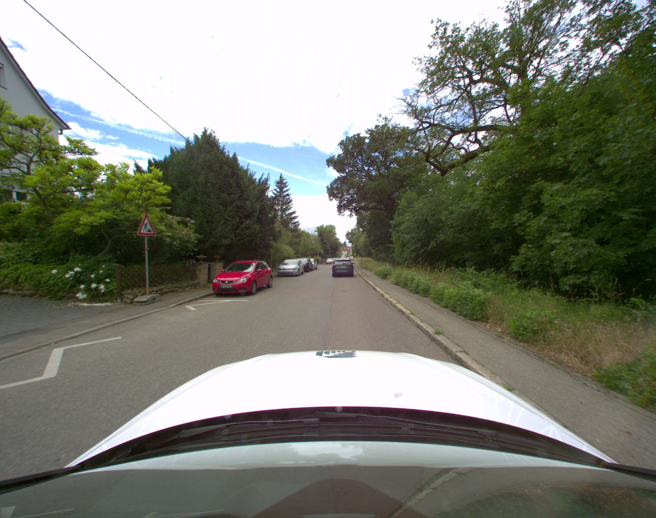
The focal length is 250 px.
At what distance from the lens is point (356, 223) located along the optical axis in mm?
53572

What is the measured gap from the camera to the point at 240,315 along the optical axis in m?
6.47

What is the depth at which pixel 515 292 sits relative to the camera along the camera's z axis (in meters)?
6.16

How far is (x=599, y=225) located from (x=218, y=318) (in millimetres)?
9370

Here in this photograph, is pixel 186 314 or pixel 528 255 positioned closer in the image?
pixel 186 314

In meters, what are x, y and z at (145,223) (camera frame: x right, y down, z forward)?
(-6.12, -1.09, 8.03)

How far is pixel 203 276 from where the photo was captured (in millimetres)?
12229

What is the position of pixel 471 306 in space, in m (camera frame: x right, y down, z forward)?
(3.27, 1.13, 5.78)

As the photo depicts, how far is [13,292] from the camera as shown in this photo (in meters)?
8.16

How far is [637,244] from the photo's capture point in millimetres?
4533

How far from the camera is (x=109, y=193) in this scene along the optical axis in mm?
8221

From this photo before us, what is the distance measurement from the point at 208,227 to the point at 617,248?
15.0 metres

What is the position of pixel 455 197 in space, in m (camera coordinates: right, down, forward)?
(5.53, -2.67, 11.03)

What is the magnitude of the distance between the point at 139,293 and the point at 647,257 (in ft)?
45.6

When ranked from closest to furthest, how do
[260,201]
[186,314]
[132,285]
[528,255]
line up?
[186,314] < [528,255] < [132,285] < [260,201]

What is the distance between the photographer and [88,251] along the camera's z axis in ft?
29.4

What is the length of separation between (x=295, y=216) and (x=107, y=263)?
40.7 metres

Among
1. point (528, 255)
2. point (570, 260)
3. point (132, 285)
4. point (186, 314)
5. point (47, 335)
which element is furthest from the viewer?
point (132, 285)

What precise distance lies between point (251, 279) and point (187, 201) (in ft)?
22.0

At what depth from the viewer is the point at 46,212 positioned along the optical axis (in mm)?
9358

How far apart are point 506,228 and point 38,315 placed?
15.1m

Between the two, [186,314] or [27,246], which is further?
[27,246]

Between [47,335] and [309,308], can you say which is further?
[309,308]
